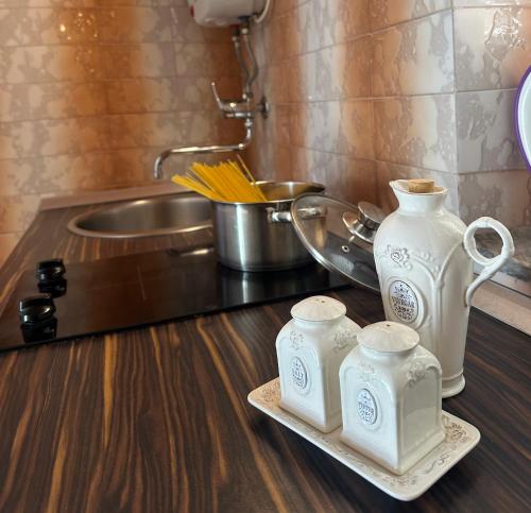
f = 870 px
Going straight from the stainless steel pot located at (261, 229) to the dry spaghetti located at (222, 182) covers 0.14 metres.
